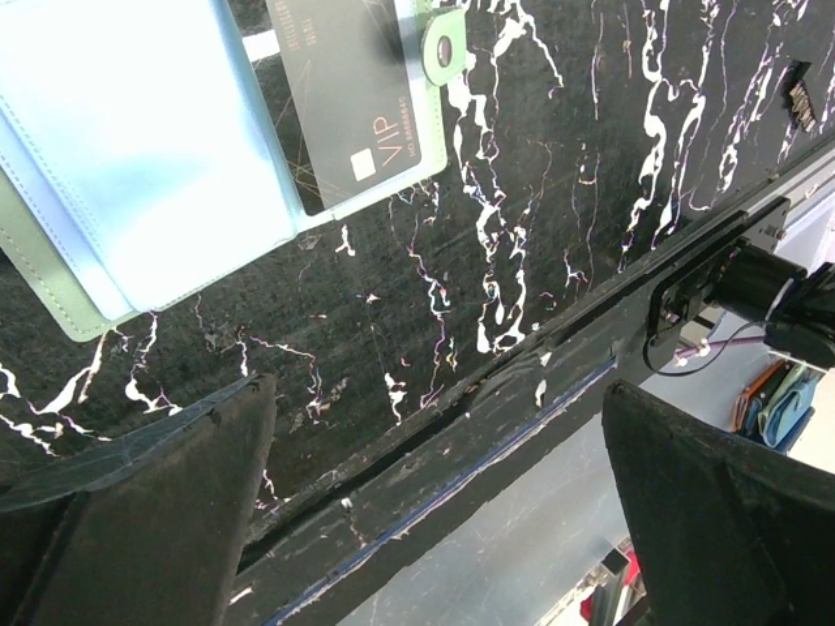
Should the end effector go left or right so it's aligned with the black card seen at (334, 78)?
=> left
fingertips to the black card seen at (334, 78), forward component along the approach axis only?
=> 10.3 cm
